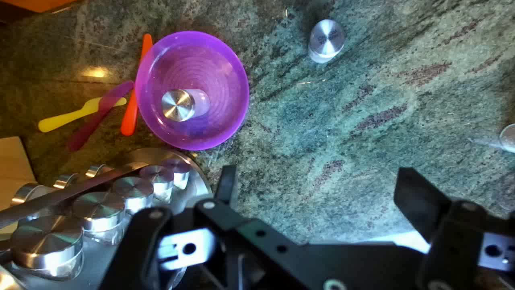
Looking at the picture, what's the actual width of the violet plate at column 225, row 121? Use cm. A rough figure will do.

about 19 cm

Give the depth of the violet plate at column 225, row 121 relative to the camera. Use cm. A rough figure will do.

about 49 cm

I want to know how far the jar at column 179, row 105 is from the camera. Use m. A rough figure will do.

about 0.40 m

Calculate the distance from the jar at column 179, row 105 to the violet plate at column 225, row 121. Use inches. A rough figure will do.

about 4 in

